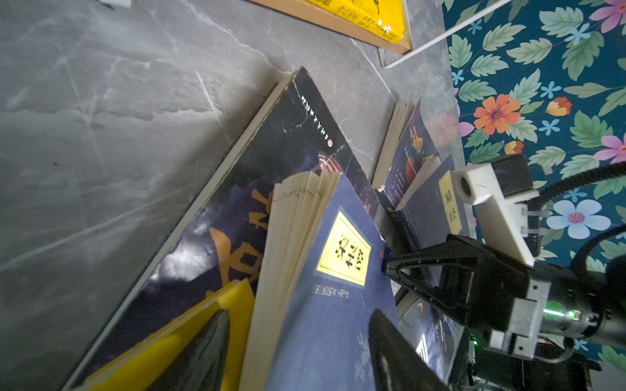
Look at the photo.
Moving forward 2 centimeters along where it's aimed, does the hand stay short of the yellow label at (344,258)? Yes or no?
Yes
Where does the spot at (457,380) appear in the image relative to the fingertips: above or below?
Below
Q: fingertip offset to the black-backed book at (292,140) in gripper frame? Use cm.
0.4 centimeters to the left, 5.5 centimeters up and 8.1 centimeters forward
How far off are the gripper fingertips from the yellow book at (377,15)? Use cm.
21.5 centimeters
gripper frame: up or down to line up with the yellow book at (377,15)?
Up
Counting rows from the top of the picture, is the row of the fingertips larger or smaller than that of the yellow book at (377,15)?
Larger
